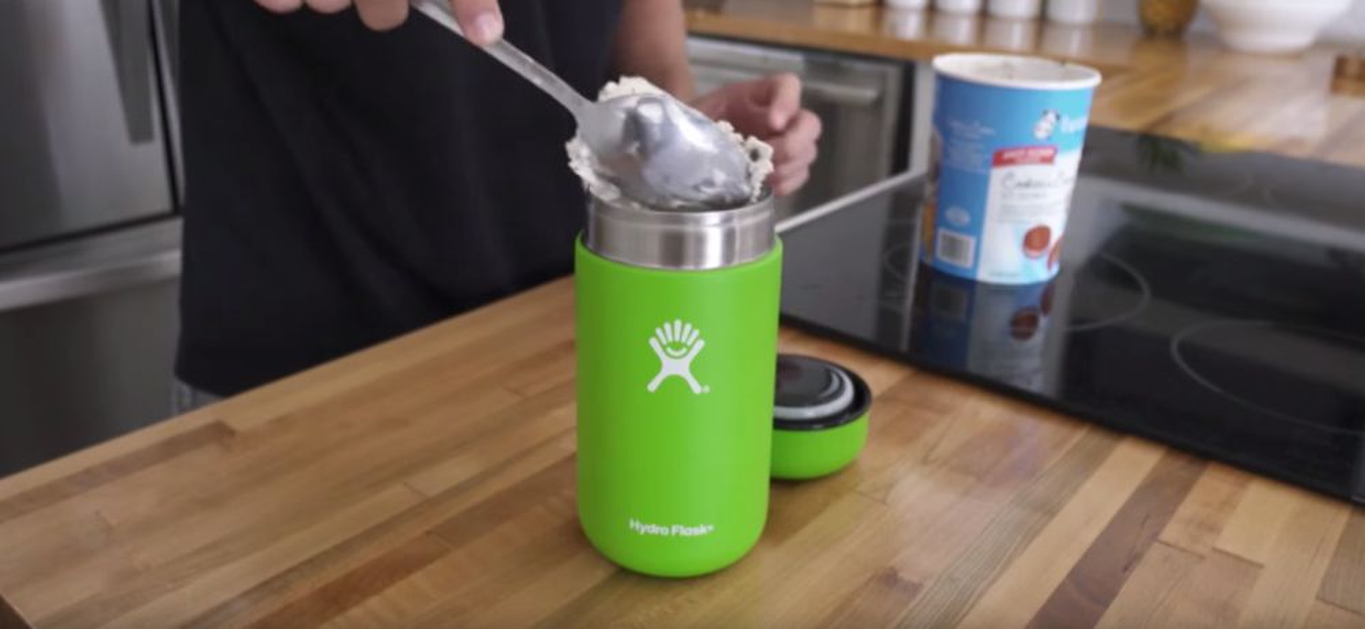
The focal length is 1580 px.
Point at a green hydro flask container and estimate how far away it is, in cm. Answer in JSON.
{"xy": [676, 384], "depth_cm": 73.6}
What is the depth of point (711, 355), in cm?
73.2
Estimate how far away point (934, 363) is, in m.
1.008
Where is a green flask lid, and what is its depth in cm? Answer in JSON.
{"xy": [816, 416], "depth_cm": 85.6}
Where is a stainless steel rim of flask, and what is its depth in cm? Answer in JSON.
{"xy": [680, 235], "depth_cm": 71.3}
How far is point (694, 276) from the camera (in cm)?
71.6
